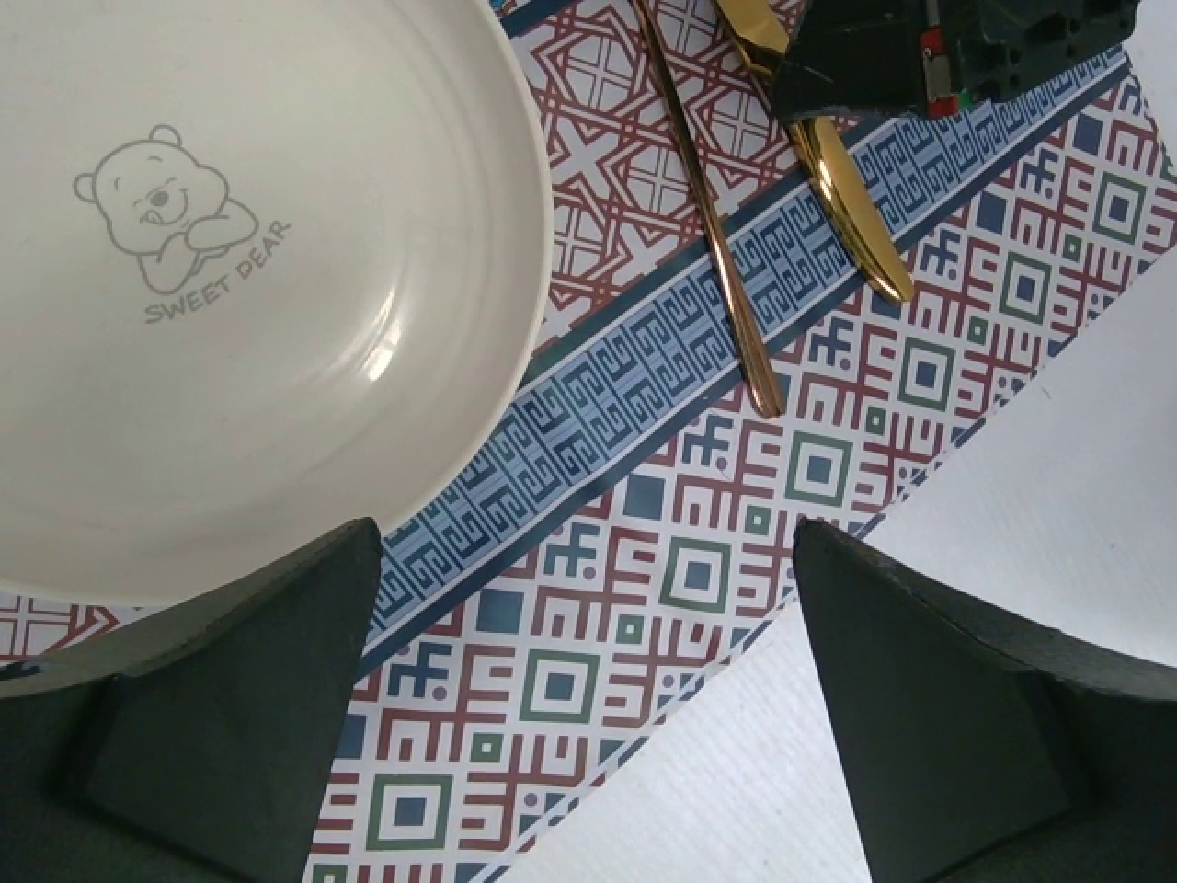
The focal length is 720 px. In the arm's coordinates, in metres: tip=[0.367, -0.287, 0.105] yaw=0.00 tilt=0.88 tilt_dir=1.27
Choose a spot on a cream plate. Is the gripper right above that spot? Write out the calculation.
Cream plate: pixel (239, 276)
Where the gripper would land: (494, 491)
Error right in the image ≈ -0.073 m
Error up in the image ≈ 0.063 m
Image right, in the arm's axes = (cos(yaw), sin(yaw)) = (cos(0.00), sin(0.00)) = (1.000, 0.000)
Image up, in the arm's axes = (-sin(yaw), cos(yaw)) = (0.000, 1.000)
Move = error right × image right + error up × image up = -0.073 × (1.000, 0.000) + 0.063 × (0.000, 1.000) = (-0.073, 0.063) m
New position = tip + move = (0.367, -0.287) + (-0.073, 0.063) = (0.294, -0.224) m
Length of the move = √((-0.073)² + 0.063²) = 0.096 m
Lined up (within 0.02 m)? 0.096 ≥ 0.02, so no
